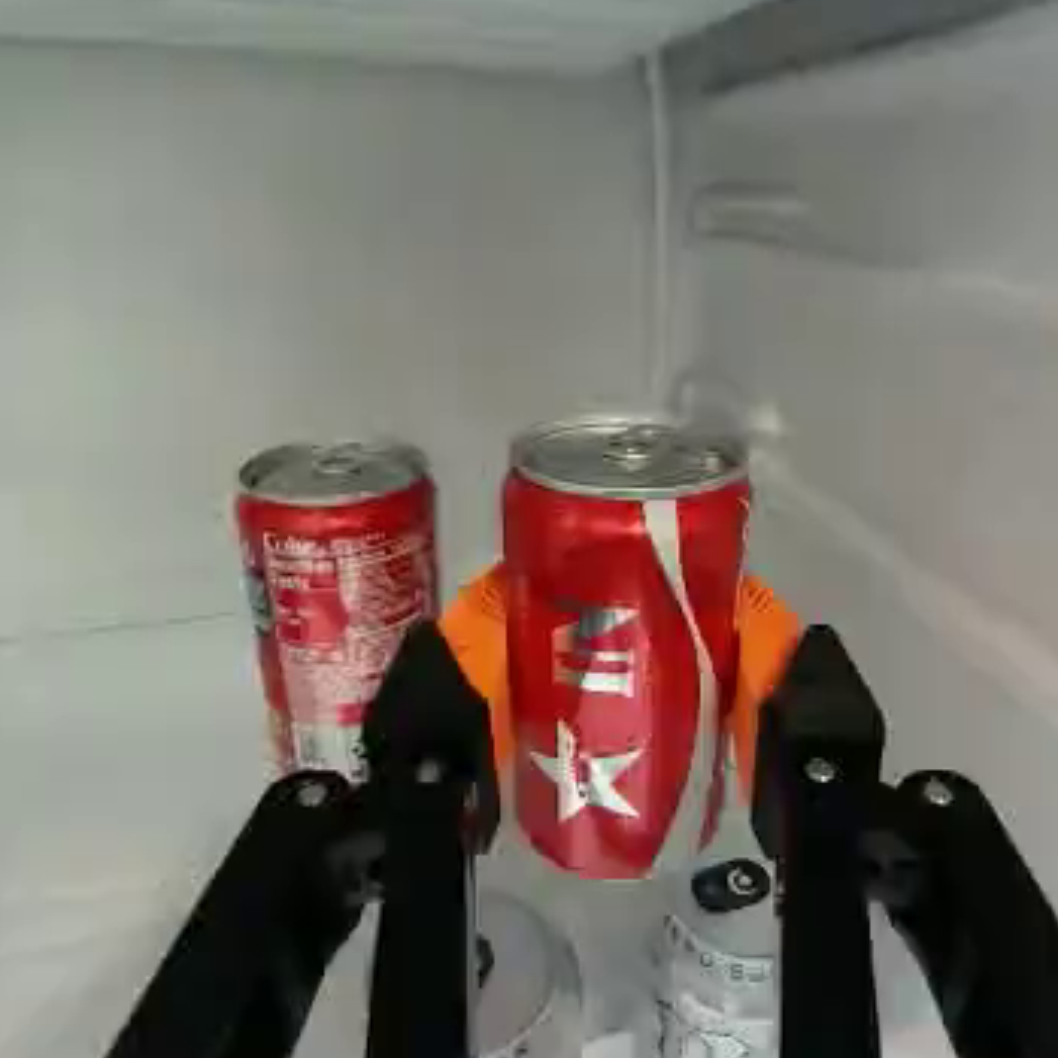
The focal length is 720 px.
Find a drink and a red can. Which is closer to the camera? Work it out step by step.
Drink: at (338, 516), depth ≈ 20.1 cm
Red can: at (659, 556), depth ≈ 14.3 cm
Comparison: 14.3 < 20.1
Closer: red can
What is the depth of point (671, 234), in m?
0.35
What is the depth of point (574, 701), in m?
0.16
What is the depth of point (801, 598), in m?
0.28
